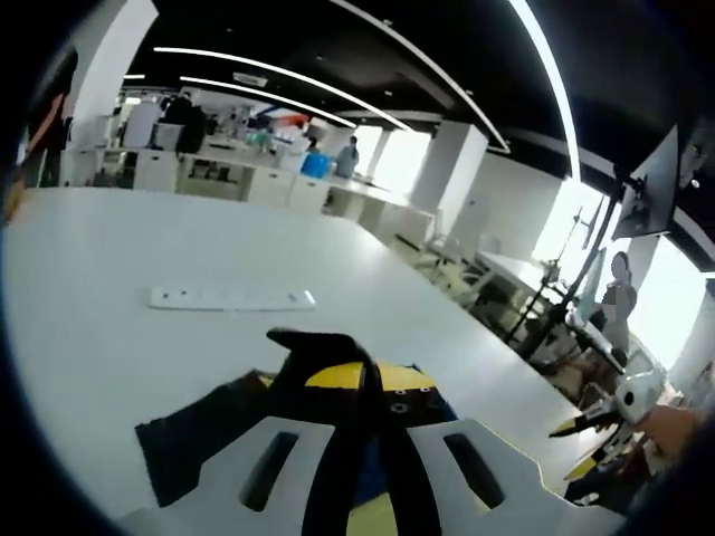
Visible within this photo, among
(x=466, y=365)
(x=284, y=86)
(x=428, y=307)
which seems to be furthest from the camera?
(x=284, y=86)

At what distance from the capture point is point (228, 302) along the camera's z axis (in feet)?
1.07

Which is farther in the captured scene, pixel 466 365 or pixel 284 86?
pixel 284 86

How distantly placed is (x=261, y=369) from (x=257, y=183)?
2.09 meters

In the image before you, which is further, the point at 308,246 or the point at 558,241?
the point at 558,241

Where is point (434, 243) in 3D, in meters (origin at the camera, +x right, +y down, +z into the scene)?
(0.958, -0.307, 3.339)

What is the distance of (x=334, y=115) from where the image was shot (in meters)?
5.53

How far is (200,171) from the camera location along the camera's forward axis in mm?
3425

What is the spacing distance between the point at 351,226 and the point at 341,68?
4.05m

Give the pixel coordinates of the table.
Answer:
(102, 246)

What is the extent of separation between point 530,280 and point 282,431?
2295 millimetres

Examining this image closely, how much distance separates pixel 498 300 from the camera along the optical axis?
90.19 inches

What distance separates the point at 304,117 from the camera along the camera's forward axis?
528.1 cm

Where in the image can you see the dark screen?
[650,188]

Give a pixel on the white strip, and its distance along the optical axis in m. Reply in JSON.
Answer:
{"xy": [232, 298], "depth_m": 0.340}

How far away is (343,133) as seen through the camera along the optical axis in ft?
18.77

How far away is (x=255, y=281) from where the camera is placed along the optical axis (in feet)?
1.33

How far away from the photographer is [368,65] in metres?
2.87

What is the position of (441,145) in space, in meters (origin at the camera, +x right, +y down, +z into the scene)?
(1.337, -2.157, 3.759)

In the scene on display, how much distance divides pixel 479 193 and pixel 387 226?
2456mm
